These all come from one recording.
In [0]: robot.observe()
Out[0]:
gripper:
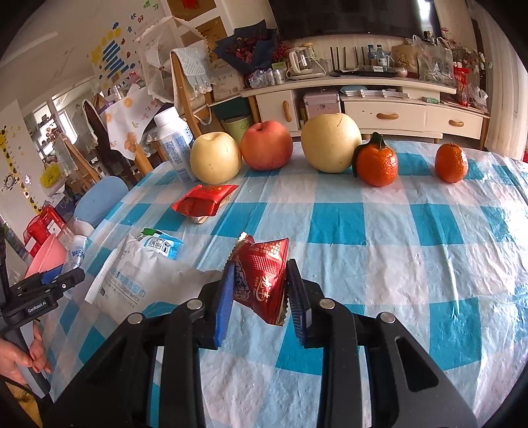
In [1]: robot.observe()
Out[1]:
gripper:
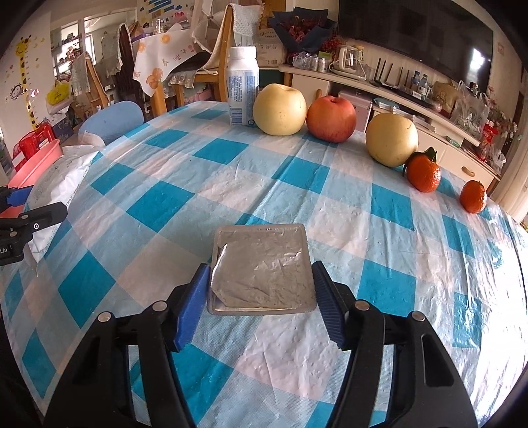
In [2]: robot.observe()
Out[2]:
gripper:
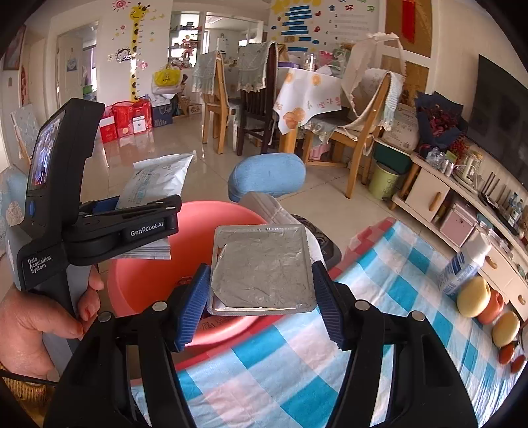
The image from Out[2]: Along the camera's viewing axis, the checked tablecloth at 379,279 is 27.9 cm out.
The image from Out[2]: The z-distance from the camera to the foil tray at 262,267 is 11.7 cm.
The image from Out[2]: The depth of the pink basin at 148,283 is 27.5 cm.
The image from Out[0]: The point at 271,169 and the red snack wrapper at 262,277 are 21.5 cm apart.
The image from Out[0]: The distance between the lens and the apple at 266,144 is 26.1 cm.
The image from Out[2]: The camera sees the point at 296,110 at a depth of 109.5 cm.
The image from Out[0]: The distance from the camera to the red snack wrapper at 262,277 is 10.0 cm.
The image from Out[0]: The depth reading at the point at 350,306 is 12.9 cm.
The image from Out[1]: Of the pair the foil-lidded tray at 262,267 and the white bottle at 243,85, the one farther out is the white bottle.
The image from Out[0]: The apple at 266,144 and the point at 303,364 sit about 25.0 cm from each other.
